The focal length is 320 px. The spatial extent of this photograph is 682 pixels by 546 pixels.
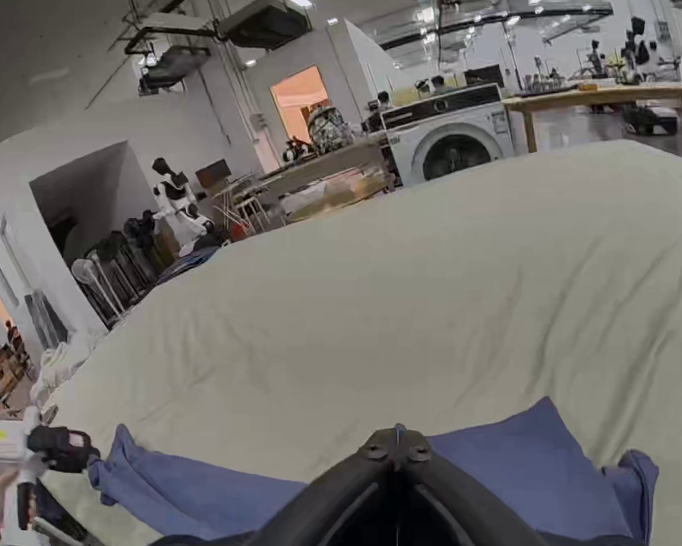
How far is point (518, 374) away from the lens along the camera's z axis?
272mm

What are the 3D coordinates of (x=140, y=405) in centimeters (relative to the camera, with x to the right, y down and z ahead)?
(-42.0, 25.4, 53.1)

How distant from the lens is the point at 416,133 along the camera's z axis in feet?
4.64

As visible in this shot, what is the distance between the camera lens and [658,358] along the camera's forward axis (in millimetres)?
187

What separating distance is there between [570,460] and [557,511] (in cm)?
4.6

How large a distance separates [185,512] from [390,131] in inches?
62.31

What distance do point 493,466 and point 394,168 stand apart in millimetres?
1618

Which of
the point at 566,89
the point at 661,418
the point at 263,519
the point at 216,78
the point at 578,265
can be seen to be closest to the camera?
the point at 661,418

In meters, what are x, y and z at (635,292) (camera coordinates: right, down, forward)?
(0.352, 0.018, 0.265)

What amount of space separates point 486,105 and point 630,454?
4.988ft

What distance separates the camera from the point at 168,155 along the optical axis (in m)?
5.01

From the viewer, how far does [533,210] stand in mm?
555

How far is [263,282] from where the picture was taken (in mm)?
796

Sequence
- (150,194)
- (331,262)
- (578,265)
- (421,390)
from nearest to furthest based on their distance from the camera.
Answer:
1. (421,390)
2. (578,265)
3. (331,262)
4. (150,194)

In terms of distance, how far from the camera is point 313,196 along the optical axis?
2.29m

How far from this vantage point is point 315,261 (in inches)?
30.66

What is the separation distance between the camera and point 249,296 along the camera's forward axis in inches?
29.86

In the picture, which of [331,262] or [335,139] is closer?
[331,262]

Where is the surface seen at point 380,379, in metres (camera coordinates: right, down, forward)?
(0.045, 0.126, 0.359)

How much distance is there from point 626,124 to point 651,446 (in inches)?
184.29

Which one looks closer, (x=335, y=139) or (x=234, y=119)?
(x=335, y=139)

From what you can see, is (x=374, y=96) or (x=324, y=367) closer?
(x=324, y=367)

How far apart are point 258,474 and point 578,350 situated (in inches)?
14.82
